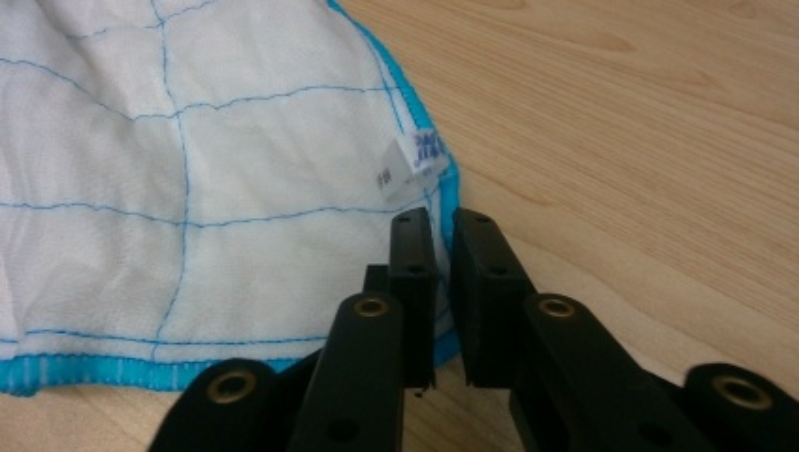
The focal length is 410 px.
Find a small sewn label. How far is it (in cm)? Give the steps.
Position in the image: (415, 162)
Edge pixels: (381, 170), (446, 151)
Span in pixels = sqrt((446 - 381)^2 + (170 - 151)^2) = 68 px
Actual span: about 1.9 cm
Depth = focal length * actual span / span in pixels = 410 * 1.9 / 68 = 11.5 cm
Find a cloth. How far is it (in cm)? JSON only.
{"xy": [204, 117], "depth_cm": 13.0}
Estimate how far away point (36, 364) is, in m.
0.087
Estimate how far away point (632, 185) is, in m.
0.143
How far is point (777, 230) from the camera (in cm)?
13.7
